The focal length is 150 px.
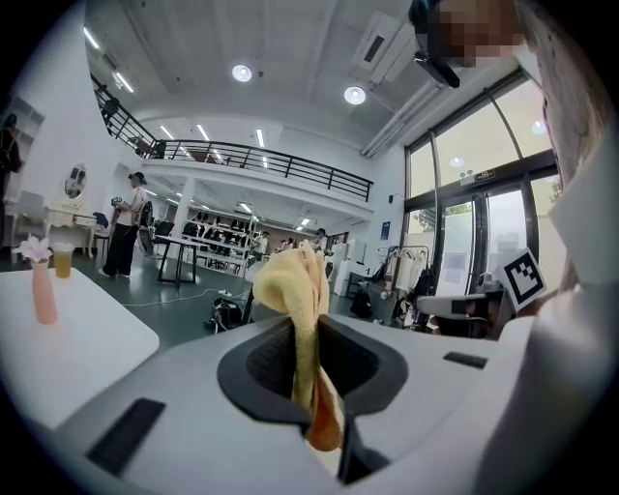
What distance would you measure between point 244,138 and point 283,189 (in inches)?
155.73

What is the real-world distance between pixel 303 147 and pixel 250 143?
9.674 ft

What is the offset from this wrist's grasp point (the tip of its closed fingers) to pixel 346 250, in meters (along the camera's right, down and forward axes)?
(1.119, 0.089, 4.244)

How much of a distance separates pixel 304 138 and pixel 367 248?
152.42 inches

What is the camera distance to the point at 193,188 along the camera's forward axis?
10.060ft

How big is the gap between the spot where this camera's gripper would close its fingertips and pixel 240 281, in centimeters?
340.5

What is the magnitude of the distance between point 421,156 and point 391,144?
1.110 meters

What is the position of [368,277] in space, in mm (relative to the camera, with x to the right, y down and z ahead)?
(1340, 731, 3184)

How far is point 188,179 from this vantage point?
2.937 meters

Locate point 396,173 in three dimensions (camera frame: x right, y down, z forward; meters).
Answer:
(2.255, -1.900, 3.264)

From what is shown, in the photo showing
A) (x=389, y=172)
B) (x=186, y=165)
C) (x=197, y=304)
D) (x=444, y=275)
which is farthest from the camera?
(x=389, y=172)

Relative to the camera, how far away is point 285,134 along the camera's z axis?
3849 millimetres

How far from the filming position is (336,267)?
4.679m

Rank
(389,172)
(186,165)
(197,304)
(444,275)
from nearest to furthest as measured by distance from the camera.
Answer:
(197,304) < (444,275) < (186,165) < (389,172)

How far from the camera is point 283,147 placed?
385.1cm

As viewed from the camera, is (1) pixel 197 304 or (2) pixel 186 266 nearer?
(1) pixel 197 304

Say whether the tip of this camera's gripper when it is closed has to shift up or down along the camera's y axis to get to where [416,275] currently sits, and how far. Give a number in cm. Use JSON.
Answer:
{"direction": "down", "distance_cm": 44.8}

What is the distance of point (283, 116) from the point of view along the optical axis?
11.667ft

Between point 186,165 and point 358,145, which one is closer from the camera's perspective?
point 186,165

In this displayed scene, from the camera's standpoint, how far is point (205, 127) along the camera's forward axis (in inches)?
158.95

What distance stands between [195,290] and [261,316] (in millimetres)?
1898

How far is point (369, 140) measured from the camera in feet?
13.401

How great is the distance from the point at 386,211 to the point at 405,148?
80.91 inches

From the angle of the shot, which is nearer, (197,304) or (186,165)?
(197,304)

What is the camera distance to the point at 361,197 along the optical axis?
4221 mm

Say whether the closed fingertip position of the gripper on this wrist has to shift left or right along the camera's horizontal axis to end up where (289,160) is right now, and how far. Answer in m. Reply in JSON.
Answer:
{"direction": "left", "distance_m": 0.564}

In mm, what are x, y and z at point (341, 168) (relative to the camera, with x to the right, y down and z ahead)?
(996, -2394, 4147)
